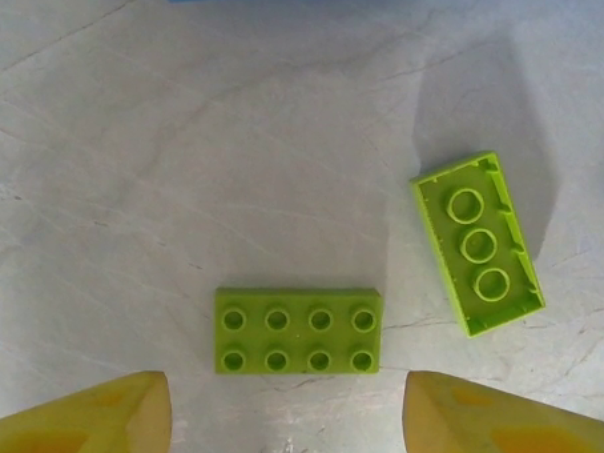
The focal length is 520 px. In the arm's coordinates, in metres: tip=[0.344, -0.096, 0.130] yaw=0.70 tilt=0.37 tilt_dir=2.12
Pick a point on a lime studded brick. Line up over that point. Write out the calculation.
Lime studded brick: at (270, 331)
Where the gripper would land: (267, 268)
Offset right in the picture: about 0.000 m
Offset up in the picture: about -0.021 m
Picture right, in the arm's axes = (cos(yaw), sin(yaw)) = (cos(0.70), sin(0.70)) = (0.765, 0.644)
Picture up, in the arm's axes = (-sin(yaw), cos(yaw)) = (-0.644, 0.765)
Move = offset right * picture right + offset up * picture up = 0.000 * (0.765, 0.644) + (-0.021) * (-0.644, 0.765) = (0.014, -0.016) m
New position = tip + move = (0.344, -0.096) + (0.014, -0.016) = (0.358, -0.112) m
Distance to move = sqrt(0.014^2 + (-0.016)^2) = 0.021 m
Lined up to begin with (within 0.02 m)? 0.021 >= 0.02, so no
